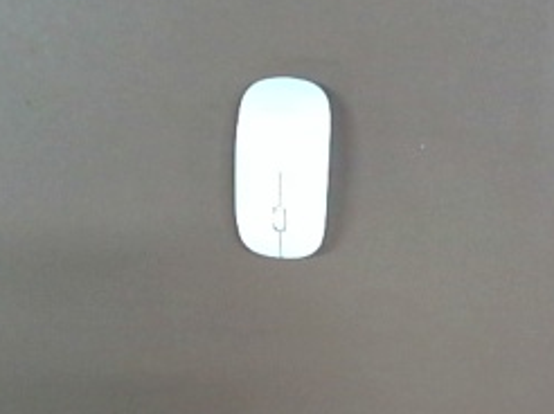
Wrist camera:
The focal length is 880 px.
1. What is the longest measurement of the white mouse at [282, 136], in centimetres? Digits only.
11.2
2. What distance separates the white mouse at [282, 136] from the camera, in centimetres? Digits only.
54.0
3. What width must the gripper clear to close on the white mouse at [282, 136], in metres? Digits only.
0.058
